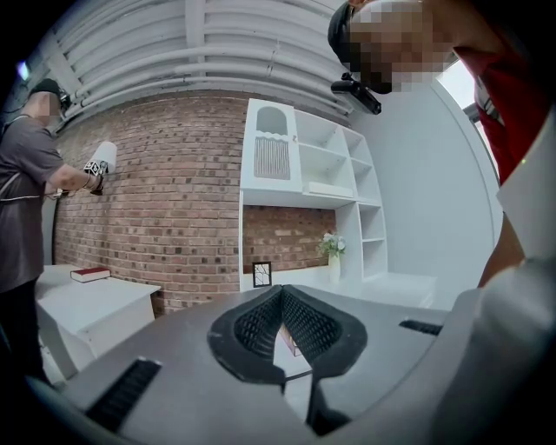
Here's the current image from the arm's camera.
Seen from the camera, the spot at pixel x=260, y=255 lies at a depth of 86.2 centimeters.
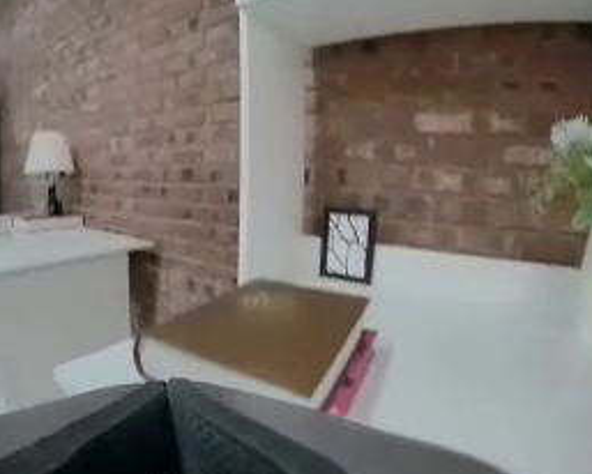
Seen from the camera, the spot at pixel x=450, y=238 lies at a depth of 77.5 centimeters.
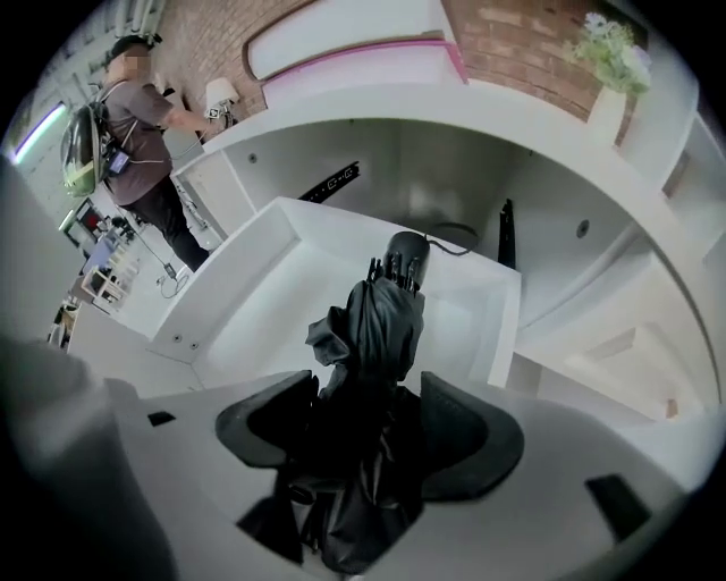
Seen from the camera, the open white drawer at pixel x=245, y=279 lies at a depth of 23.1 centimeters.
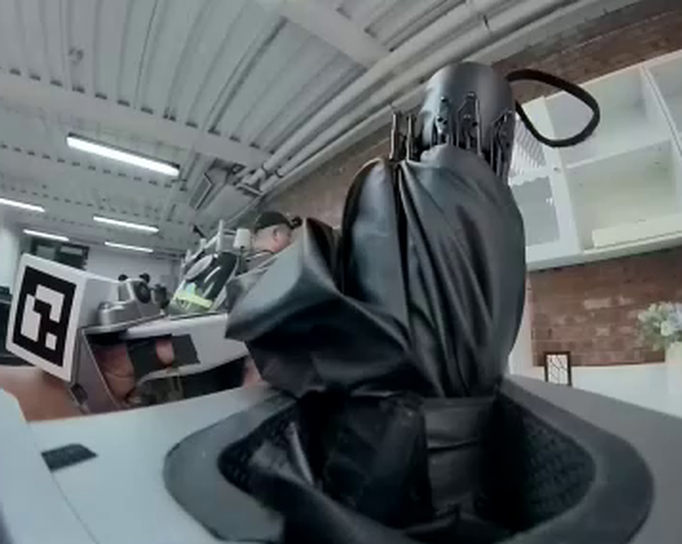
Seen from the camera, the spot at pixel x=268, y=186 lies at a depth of 319.8 centimeters.
